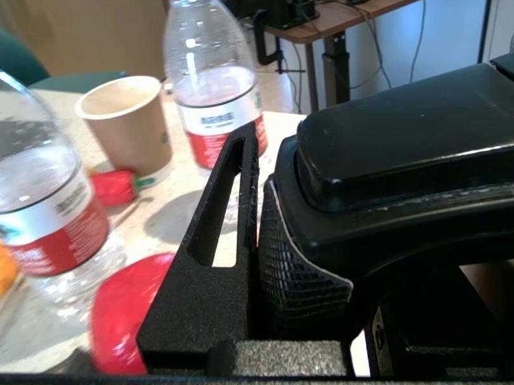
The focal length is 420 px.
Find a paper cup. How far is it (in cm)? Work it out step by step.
Pixel: (101, 107)
Edges: (96, 138), (166, 127)
Size in pixels = √((166 - 96)² + (138 - 127)²) = 71 px
Real size ≈ 6.5 cm
Depth = focal length · real size / size in pixels = 420 · 6.5 / 71 = 38.5 cm
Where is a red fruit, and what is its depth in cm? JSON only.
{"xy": [126, 291], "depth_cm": 23.2}
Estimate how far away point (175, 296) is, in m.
0.076
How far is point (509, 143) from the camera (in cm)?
6.2
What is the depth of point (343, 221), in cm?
6.6
